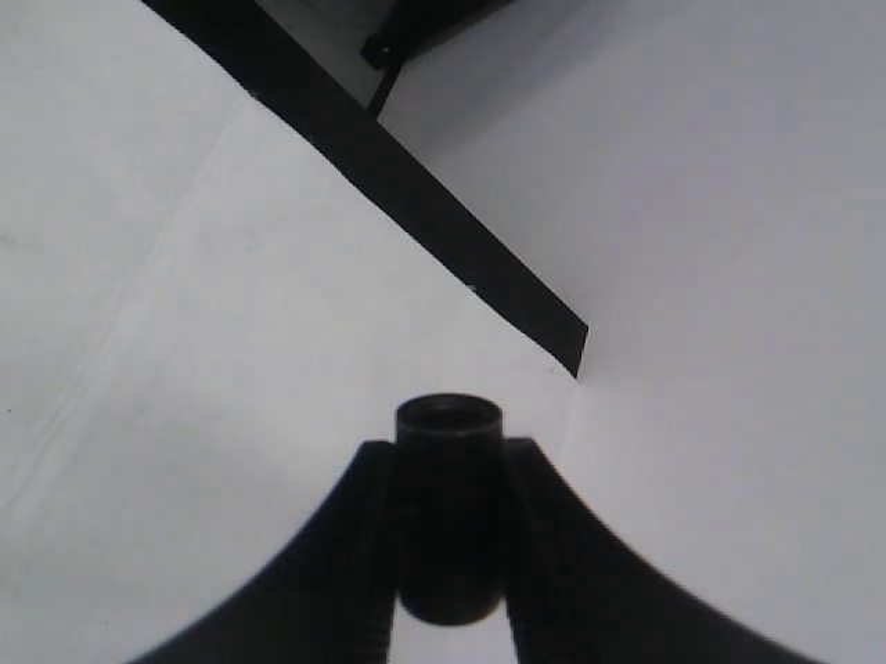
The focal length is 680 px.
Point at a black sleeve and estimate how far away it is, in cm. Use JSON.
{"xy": [447, 526], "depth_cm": 10.9}
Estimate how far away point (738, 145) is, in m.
0.667
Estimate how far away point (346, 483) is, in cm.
9.9
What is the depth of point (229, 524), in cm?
38.6
